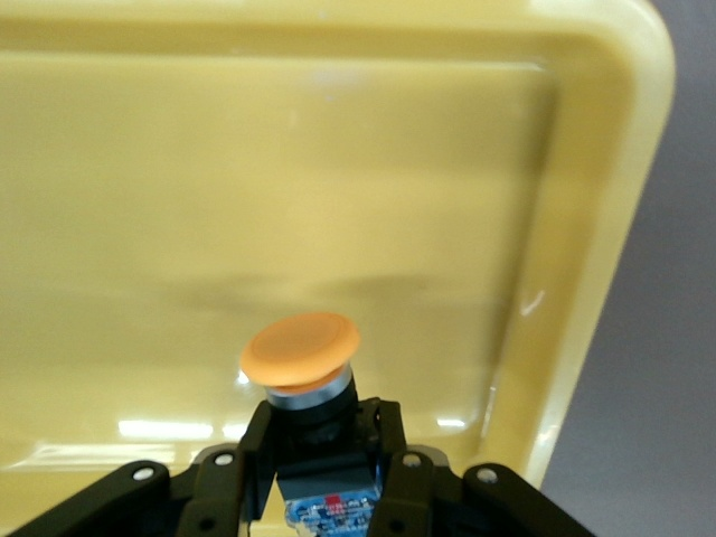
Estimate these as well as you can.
Looking through the camera, point <570, 116> is about 15.6 centimeters away.
Measured from the camera, point <119, 440> is 23.9 centimeters away.
In this image, point <616, 373> is behind point <114, 487> by roughly 12.3 centimeters.
The distance from the camera to point <408, 59> is 15.1 centimeters.
The distance from the camera to point <345, 445> comes out to 13.8 centimeters.
